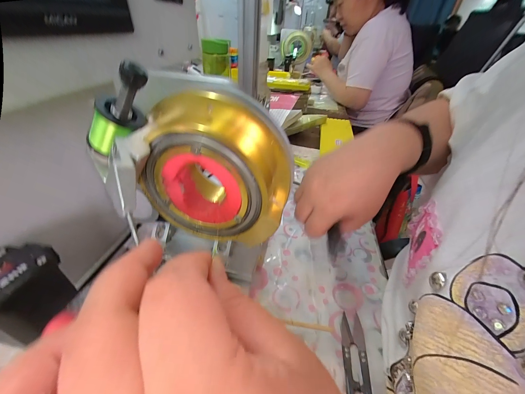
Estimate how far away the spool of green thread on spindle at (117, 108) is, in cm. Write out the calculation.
Opposite edges: (145, 69), (90, 148)
True size ≈ 6.0 cm
Size in the image = √((145 - 90)² + (148 - 69)²) = 96 px
Focal length ≈ 230 px
Distance from the camera = focal length × true size / size in the image = 230 × 6.0 / 96 = 14.4 cm
